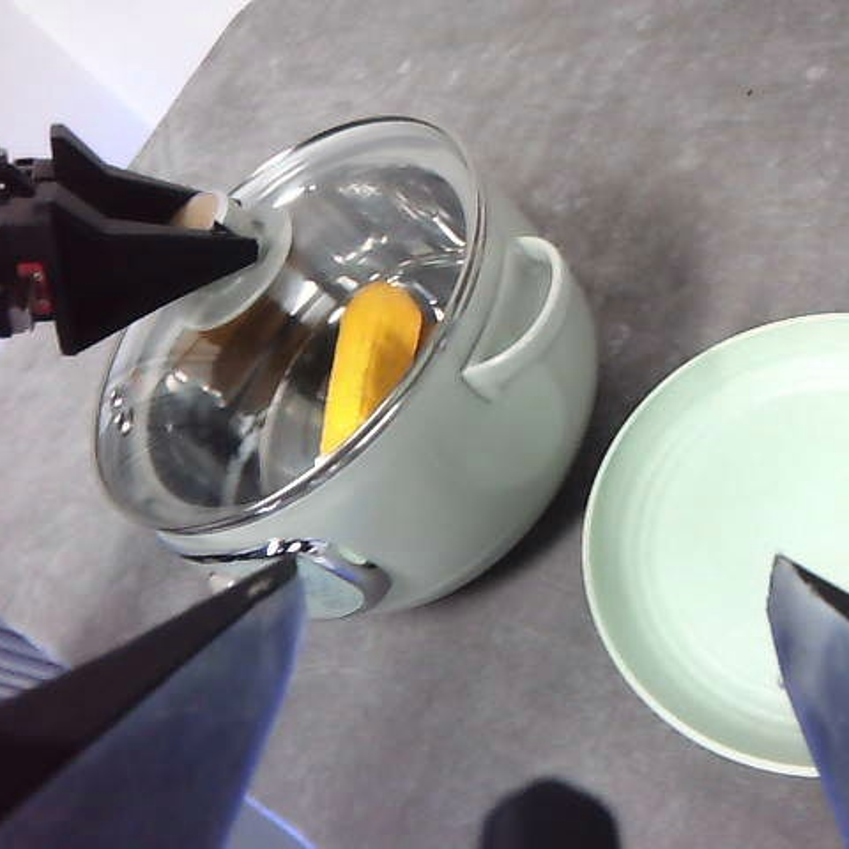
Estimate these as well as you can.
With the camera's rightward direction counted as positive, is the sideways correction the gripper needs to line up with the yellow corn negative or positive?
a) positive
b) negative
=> b)
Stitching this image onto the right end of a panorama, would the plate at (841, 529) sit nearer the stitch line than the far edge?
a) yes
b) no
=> b)
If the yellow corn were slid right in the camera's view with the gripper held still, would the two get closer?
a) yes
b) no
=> a)
